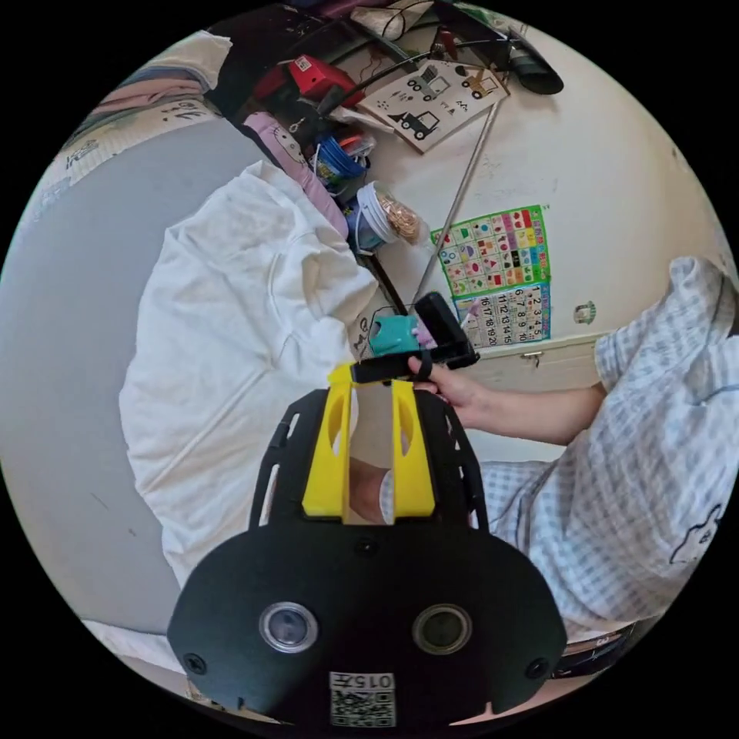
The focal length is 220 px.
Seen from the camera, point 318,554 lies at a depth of 43mm.
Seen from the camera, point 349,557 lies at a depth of 43mm.
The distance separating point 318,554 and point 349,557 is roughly 8mm.
